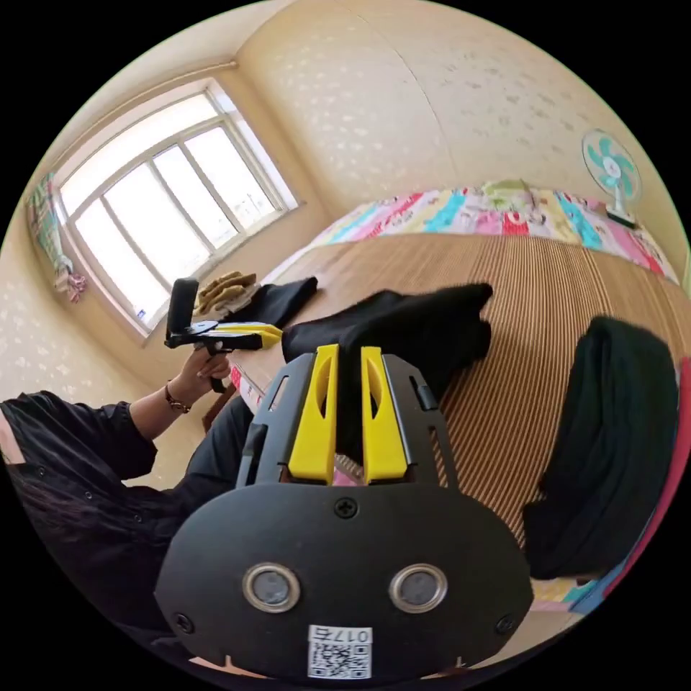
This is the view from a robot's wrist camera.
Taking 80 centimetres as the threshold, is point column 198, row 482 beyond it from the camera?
no
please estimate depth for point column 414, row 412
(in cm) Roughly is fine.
8 centimetres from the camera.
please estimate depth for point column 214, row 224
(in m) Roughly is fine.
I'd say 1.42 metres.
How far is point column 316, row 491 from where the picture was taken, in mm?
I'd estimate 48 millimetres.
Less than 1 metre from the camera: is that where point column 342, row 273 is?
yes
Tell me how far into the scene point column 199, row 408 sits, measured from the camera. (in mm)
Close to 1609 millimetres.
